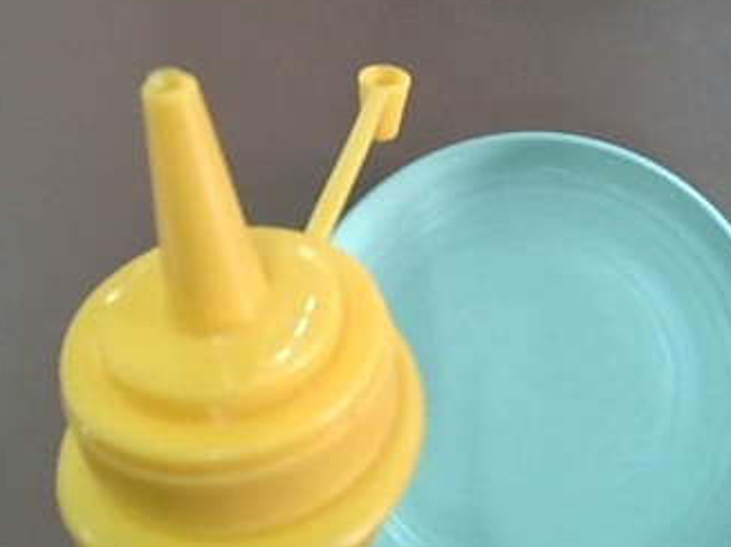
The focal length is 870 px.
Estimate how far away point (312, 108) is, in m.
0.43
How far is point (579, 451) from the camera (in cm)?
33.6
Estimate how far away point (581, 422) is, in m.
0.34
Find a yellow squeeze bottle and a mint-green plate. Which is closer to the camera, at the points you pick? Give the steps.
Yellow squeeze bottle: at (241, 449), depth ≈ 9.0 cm
Mint-green plate: at (588, 319), depth ≈ 34.8 cm
Comparison: 9.0 < 34.8
Answer: yellow squeeze bottle
